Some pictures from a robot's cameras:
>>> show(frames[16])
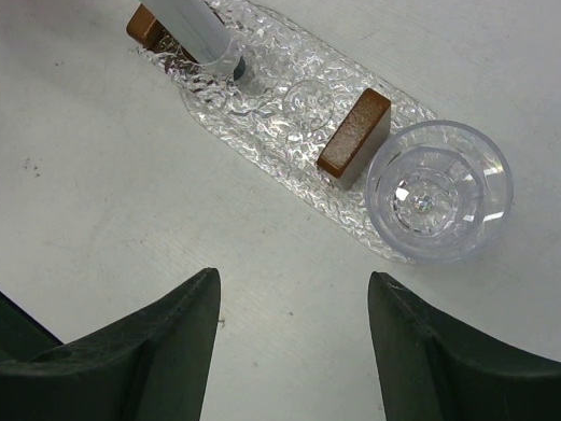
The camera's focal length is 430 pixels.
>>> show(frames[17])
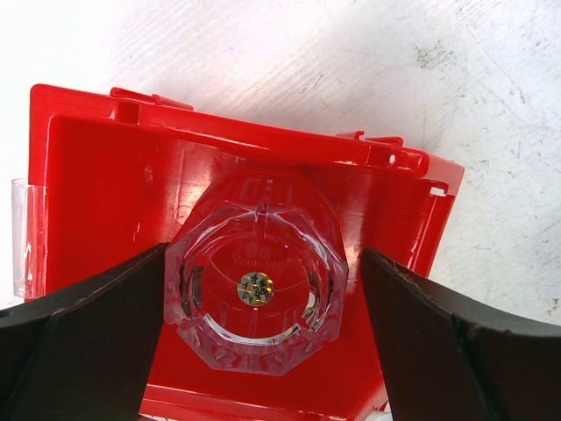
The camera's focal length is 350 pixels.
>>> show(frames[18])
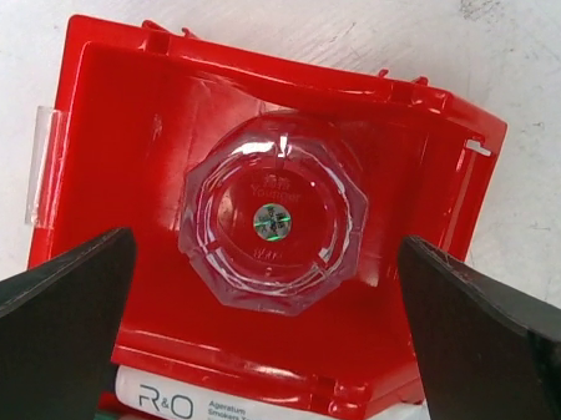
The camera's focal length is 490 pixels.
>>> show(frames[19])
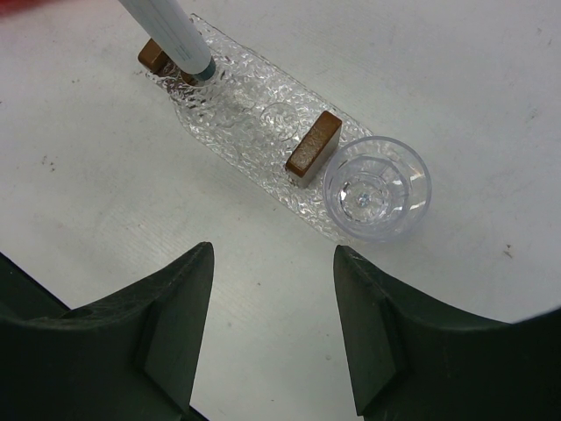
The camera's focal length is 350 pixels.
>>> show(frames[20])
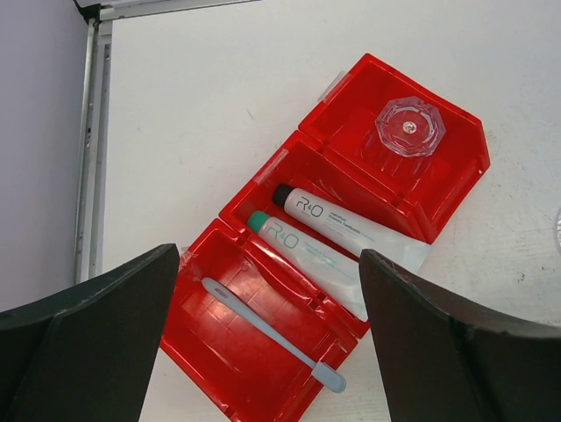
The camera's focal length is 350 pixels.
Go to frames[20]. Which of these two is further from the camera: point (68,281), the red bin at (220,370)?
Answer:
Point (68,281)
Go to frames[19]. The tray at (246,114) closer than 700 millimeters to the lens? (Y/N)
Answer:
Y
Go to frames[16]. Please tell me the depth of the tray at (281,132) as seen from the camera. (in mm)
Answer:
359 millimeters
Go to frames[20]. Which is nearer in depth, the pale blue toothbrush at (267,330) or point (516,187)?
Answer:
The pale blue toothbrush at (267,330)
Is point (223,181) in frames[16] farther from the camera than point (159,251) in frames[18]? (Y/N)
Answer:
Y
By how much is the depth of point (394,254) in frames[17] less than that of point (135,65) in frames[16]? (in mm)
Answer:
229 millimeters
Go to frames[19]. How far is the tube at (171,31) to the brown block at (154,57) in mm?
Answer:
65 millimeters
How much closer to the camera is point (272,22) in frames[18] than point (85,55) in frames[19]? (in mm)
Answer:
168 millimeters
